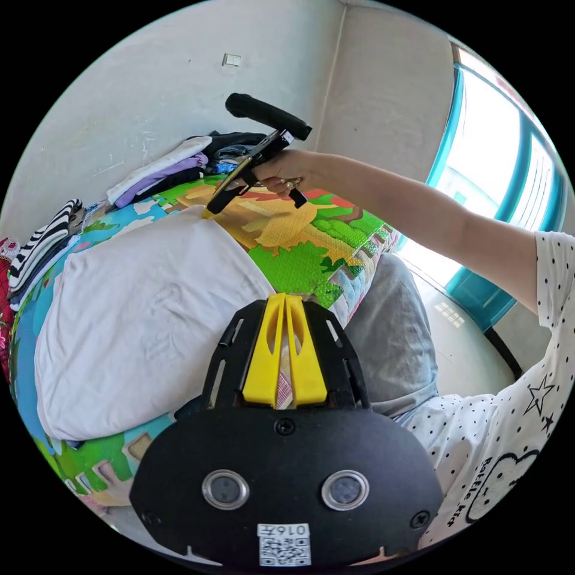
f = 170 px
> The spot at pixel column 191, row 370 and the spot at pixel column 380, row 368: which one is nearer to the camera?
Options: the spot at pixel column 191, row 370 | the spot at pixel column 380, row 368
the spot at pixel column 191, row 370
> Say the depth of the spot at pixel column 267, row 437.
Options: 20 millimetres | 9 millimetres | 42 millimetres | 4 millimetres
42 millimetres
> What's the camera's distance to the spot at pixel column 321, row 353?
Options: 33 millimetres | 50 millimetres | 78 millimetres
78 millimetres
> Depth estimate for the spot at pixel column 165, row 197, please.
Options: 233 millimetres | 419 millimetres | 755 millimetres
419 millimetres
